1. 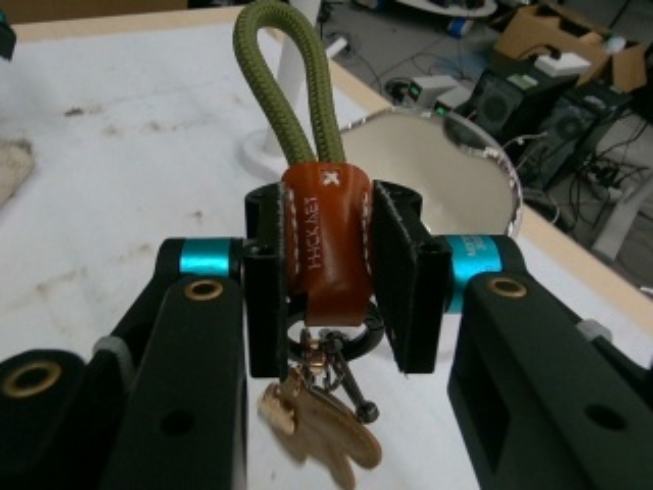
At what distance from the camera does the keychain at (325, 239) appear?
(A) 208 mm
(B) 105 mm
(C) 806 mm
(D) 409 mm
(B) 105 mm
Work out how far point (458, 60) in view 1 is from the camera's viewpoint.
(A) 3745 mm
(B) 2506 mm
(B) 2506 mm
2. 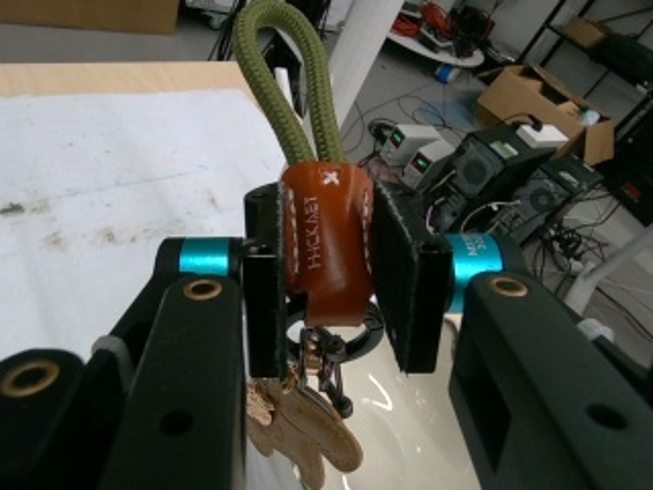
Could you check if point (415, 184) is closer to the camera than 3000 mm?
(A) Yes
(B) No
(A) Yes
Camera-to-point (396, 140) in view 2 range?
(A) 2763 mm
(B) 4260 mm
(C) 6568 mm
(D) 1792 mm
(D) 1792 mm
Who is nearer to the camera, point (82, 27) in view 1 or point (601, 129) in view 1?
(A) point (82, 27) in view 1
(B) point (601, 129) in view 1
(A) point (82, 27) in view 1
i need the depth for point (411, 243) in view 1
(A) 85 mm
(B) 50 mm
(A) 85 mm
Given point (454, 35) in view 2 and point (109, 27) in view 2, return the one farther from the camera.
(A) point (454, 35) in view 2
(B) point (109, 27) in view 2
(A) point (454, 35) in view 2
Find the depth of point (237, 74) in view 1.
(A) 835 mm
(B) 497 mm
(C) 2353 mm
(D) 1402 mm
(B) 497 mm
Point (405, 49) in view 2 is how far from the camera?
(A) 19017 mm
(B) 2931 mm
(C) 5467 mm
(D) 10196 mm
(B) 2931 mm
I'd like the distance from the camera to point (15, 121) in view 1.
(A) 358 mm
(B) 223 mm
(A) 358 mm
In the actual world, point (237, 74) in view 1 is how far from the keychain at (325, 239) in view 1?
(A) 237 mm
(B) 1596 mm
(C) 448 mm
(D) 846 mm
(C) 448 mm
